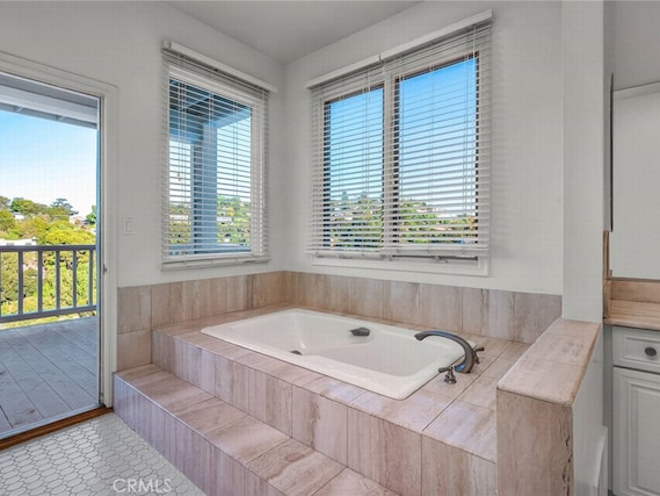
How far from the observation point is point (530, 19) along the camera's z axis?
200 centimetres

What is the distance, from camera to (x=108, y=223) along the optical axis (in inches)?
86.1

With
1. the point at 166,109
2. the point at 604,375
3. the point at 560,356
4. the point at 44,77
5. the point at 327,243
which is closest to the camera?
the point at 560,356

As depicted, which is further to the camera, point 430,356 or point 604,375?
point 430,356

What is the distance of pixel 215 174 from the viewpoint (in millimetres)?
2788

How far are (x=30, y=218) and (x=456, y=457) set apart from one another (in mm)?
4601

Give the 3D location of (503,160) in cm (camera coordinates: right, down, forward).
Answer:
(103, -52, 211)

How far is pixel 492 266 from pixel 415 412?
48.3 inches

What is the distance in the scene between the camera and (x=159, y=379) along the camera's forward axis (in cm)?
214

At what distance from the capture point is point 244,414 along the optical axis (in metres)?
1.70

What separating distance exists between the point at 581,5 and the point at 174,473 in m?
2.69

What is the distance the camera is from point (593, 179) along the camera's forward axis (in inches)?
59.3

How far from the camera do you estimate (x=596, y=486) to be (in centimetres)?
120

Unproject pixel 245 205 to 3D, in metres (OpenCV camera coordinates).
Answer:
(-0.71, -0.36, 3.01)

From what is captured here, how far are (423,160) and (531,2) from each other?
3.31ft

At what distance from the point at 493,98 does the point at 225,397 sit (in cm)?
227

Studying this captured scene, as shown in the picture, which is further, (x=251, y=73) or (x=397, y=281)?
(x=251, y=73)

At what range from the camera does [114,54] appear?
221 centimetres

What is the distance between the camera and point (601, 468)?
1.33 meters

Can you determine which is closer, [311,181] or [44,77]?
[44,77]

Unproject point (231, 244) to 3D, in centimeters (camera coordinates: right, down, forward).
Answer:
(-81, -3, 291)

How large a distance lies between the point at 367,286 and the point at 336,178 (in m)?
0.91

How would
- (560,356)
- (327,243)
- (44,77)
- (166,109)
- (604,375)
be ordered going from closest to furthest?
(560,356)
(604,375)
(44,77)
(166,109)
(327,243)
